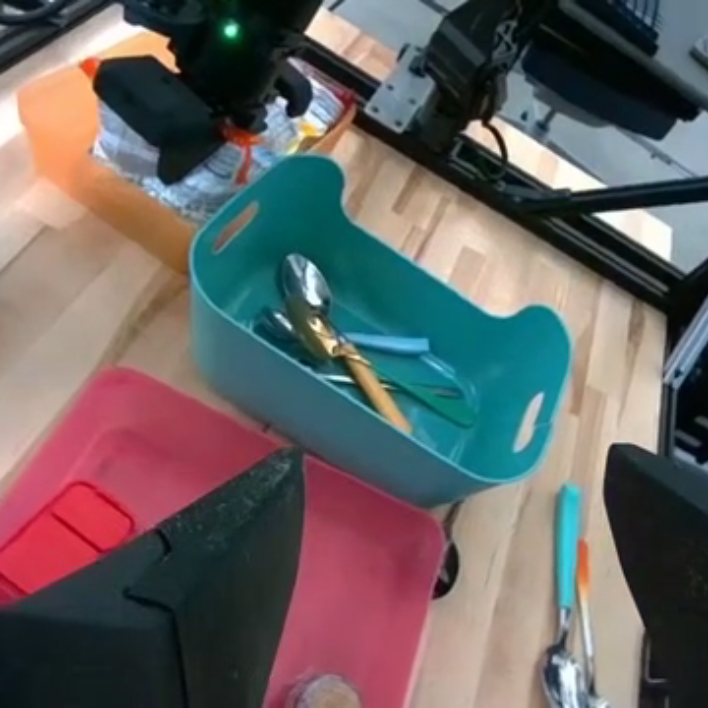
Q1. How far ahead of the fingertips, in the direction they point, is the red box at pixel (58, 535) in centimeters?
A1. 17.8cm.

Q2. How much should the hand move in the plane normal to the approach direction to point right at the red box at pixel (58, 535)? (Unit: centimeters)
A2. Left 18.7cm; down 14.1cm.

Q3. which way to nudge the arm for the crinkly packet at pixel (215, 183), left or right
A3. Left.

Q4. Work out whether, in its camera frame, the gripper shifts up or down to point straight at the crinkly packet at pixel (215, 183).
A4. Up.

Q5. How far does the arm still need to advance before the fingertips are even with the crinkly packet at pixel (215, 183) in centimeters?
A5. 41.2cm.

